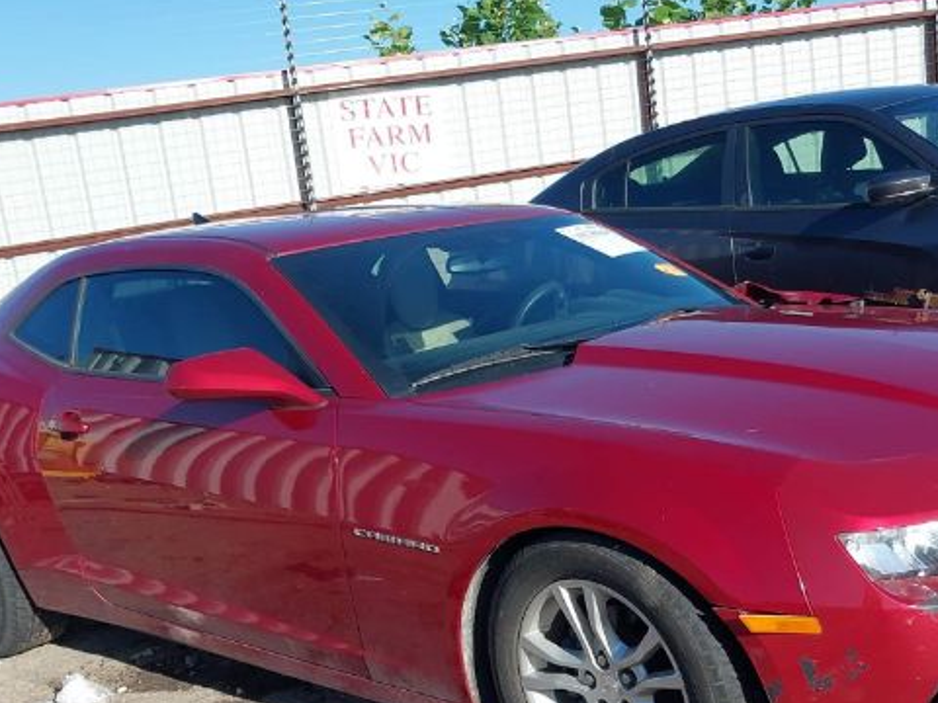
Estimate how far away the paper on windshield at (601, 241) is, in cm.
455.5
